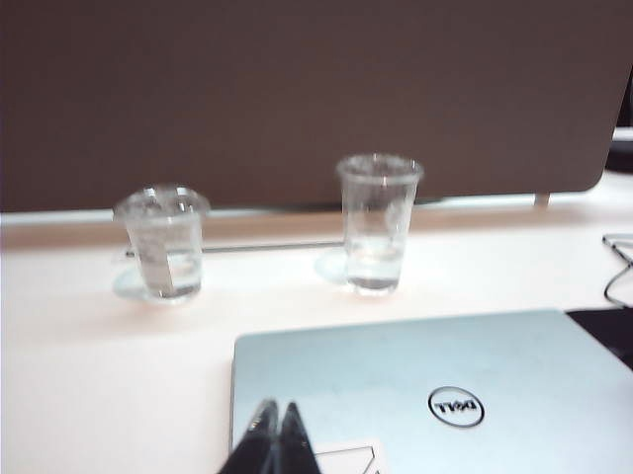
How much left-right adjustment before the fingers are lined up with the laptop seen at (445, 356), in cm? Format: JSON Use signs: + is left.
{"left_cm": -11.1}

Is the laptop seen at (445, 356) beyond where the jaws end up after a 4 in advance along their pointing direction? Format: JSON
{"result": true}

